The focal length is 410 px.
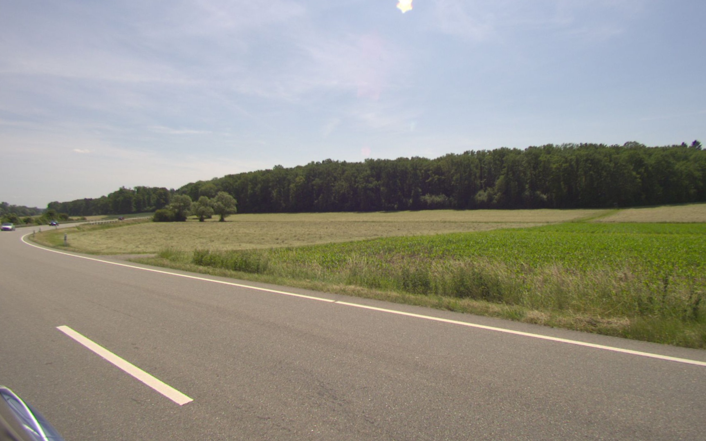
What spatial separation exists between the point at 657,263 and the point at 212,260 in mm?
18510

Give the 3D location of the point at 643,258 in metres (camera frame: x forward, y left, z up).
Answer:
(17.99, -12.89, -1.63)

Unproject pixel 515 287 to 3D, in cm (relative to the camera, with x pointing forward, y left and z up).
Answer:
(827, -331, -134)

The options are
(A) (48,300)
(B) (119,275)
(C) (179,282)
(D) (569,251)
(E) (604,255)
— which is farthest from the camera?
(D) (569,251)

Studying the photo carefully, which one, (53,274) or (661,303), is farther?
(53,274)

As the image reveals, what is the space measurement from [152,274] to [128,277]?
0.72m

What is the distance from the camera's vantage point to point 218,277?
449 inches

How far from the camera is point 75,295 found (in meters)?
8.81

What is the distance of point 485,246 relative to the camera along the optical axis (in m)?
27.0

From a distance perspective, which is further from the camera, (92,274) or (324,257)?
(324,257)

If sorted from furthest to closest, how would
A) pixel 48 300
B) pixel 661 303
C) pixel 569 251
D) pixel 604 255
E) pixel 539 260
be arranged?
pixel 569 251 > pixel 604 255 > pixel 539 260 > pixel 48 300 > pixel 661 303

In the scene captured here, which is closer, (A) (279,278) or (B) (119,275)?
(A) (279,278)

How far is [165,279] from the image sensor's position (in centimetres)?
1138

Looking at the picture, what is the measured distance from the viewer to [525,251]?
23.6 m

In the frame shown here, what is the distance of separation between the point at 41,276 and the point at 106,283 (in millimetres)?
3757

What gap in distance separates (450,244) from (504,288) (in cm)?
2055

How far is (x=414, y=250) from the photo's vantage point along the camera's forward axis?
24761 mm

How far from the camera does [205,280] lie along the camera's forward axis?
36.5 ft

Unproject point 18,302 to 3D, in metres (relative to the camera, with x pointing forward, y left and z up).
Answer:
(8.13, 6.60, -1.57)

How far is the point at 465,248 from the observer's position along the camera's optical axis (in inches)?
1010

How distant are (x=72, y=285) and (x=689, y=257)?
24.1m

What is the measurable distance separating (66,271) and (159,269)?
3.09m

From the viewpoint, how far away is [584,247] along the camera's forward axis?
80.6 ft
